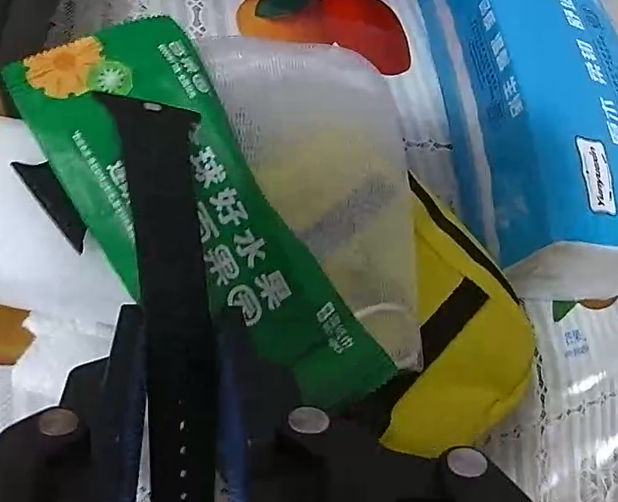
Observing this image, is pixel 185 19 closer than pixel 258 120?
No

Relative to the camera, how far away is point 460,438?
0.14 meters

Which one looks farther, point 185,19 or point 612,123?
point 185,19

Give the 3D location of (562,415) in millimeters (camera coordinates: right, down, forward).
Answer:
(108, 68, 190)

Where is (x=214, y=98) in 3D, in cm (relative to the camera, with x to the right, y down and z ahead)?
(-2.5, -4.1, 13.5)

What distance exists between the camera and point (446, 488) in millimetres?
72

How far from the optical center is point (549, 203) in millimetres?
152

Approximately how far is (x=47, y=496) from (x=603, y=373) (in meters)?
0.22

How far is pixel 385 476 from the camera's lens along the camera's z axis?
7.3cm

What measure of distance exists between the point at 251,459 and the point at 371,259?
0.09 metres

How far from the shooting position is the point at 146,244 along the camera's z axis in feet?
0.37

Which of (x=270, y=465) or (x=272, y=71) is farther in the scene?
(x=272, y=71)

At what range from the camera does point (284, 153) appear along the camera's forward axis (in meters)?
0.15

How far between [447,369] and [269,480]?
0.09 metres

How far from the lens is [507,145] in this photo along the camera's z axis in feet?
0.57

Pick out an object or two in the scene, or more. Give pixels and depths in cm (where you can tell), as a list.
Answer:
- clear pouch [322, 143]
- black watch strap [171, 278]: 11.4 cm
- green sachet [256, 262]: 13.3 cm

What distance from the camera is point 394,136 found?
0.17 m

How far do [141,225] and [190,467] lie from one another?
5.9 cm
